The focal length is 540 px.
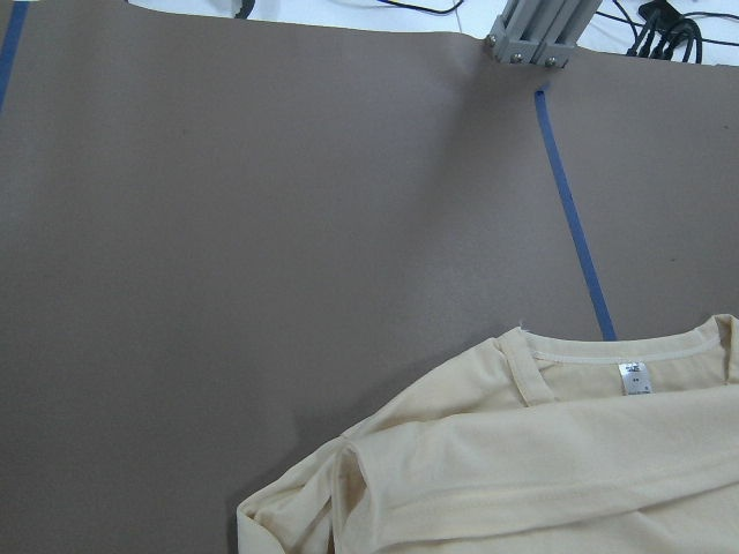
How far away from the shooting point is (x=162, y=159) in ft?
1.160

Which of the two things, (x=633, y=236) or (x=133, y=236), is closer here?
(x=133, y=236)

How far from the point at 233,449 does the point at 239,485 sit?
0.72 inches

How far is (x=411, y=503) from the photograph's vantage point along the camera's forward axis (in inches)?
11.31

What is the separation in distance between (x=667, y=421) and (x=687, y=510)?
0.170ft

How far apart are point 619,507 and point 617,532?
0.014 m

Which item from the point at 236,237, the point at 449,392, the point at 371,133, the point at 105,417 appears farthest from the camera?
the point at 371,133

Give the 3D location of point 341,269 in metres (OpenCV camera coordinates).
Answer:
(-0.018, -0.007, 0.343)

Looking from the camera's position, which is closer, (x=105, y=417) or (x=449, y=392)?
(x=105, y=417)

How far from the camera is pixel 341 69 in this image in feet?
1.379

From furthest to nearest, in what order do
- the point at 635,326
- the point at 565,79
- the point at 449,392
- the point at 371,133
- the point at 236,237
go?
1. the point at 565,79
2. the point at 371,133
3. the point at 635,326
4. the point at 236,237
5. the point at 449,392

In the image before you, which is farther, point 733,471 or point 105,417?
point 733,471

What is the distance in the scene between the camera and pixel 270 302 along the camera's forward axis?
324 mm

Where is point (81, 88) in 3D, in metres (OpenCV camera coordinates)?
(-0.197, -0.131, 0.366)

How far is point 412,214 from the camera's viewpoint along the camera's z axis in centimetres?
37.3

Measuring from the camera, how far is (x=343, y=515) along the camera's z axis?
27.9 centimetres

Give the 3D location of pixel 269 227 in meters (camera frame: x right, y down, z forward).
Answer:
(-0.065, -0.034, 0.347)

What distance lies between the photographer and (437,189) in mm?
387

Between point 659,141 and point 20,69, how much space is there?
0.494m

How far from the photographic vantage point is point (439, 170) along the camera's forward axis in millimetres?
395

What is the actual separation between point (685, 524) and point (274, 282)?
0.279m

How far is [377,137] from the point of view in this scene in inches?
15.64

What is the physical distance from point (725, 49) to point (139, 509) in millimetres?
852
